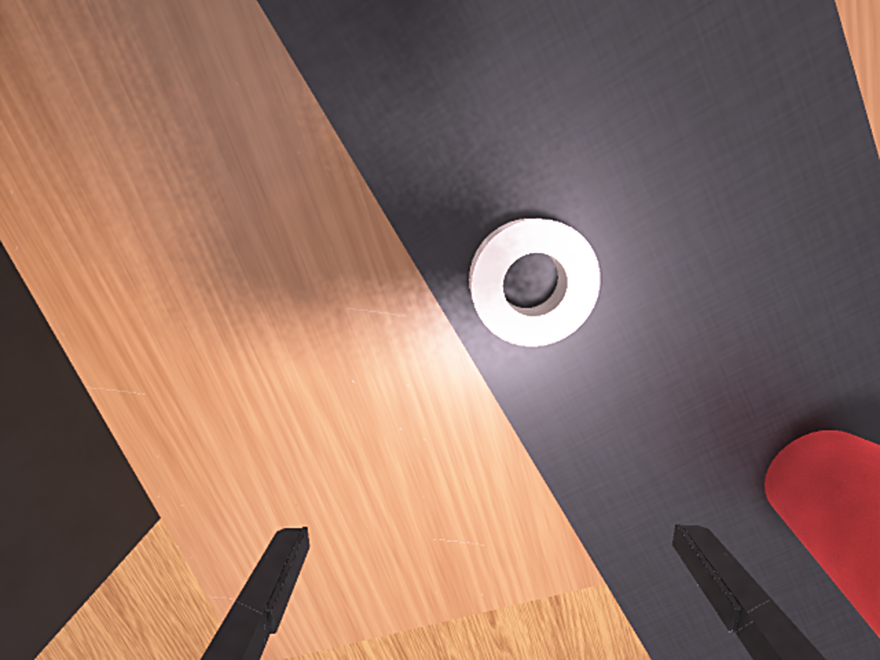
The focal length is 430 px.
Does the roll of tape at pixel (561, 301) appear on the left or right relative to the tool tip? right
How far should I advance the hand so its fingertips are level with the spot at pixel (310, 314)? approx. 139 mm
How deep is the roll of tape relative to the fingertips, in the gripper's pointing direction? approx. 121 mm
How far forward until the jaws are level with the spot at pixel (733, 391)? approx. 140 mm
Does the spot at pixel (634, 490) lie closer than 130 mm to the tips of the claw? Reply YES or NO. NO
